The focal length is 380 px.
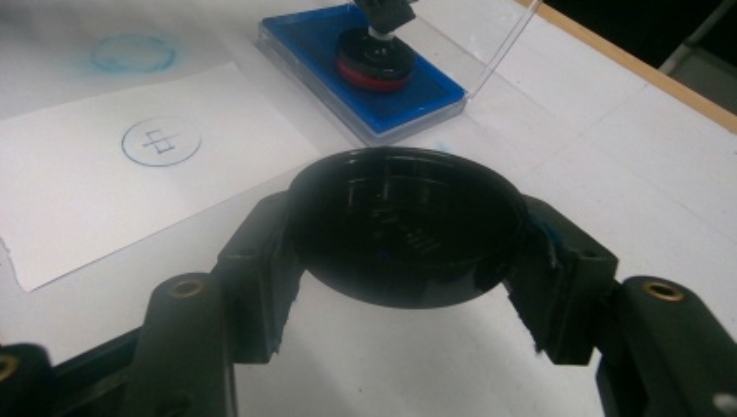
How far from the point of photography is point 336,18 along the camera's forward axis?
0.967ft

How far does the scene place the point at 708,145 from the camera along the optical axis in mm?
315

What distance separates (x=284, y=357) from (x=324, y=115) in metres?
0.152

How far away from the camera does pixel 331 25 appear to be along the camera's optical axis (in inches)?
11.27

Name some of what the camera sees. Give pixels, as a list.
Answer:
- round black cap [404, 228]

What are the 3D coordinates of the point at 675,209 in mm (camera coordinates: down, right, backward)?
(1, 210, -256)

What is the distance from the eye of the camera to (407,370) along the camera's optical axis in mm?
156

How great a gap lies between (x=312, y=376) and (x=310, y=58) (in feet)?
0.652

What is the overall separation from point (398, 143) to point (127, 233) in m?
0.156

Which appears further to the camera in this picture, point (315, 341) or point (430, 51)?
point (430, 51)

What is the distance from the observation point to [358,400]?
146 mm

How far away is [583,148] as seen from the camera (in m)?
0.278

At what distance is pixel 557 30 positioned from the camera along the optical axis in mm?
401

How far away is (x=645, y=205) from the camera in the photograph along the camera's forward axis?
0.825ft

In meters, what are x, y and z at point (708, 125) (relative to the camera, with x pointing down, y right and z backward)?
(-0.073, 0.303, -0.334)

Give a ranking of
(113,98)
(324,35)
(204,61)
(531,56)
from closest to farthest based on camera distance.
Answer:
(113,98)
(204,61)
(324,35)
(531,56)

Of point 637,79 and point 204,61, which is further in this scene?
point 637,79

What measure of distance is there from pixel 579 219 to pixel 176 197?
0.752ft
